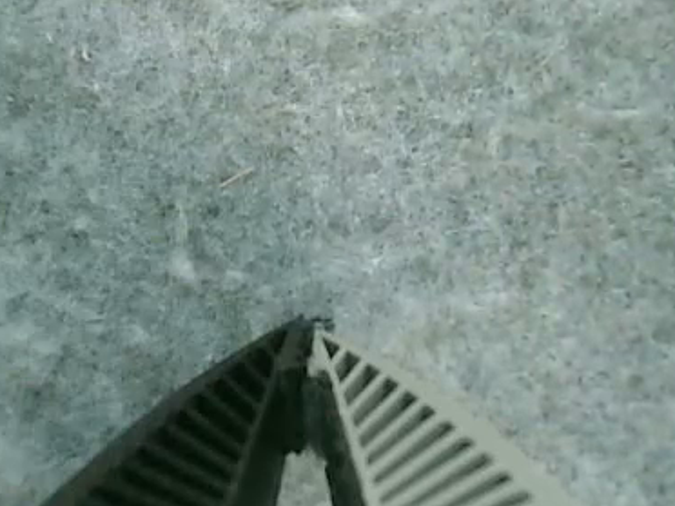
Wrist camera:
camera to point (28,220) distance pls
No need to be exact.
~5 inches
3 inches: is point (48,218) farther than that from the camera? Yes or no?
yes
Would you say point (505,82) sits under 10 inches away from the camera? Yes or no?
yes
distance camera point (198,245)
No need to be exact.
~5 inches
